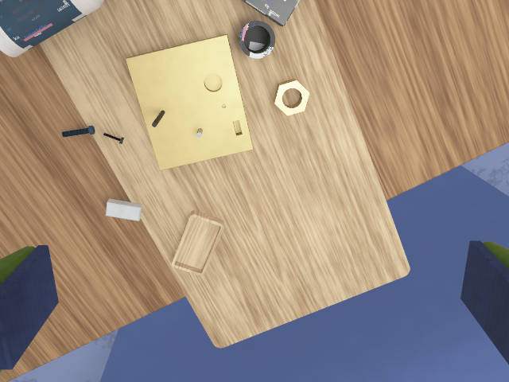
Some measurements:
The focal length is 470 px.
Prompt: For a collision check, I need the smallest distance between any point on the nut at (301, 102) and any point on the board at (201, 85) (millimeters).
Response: 31

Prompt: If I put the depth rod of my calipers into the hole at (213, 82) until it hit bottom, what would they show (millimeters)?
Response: 9

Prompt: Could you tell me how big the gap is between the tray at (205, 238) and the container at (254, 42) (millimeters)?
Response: 182

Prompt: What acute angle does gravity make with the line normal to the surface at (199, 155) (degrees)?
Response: 0

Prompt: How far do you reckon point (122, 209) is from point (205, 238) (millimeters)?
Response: 99

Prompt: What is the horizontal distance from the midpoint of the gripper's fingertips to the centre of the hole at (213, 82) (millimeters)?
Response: 26

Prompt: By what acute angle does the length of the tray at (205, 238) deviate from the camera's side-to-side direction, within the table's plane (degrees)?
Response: 68

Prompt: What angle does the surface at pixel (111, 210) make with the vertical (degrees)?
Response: 89

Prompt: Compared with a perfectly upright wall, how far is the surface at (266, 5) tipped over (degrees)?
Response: 90

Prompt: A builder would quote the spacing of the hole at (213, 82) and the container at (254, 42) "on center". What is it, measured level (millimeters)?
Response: 60

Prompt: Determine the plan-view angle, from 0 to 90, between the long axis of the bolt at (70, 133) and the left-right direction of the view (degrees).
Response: 8

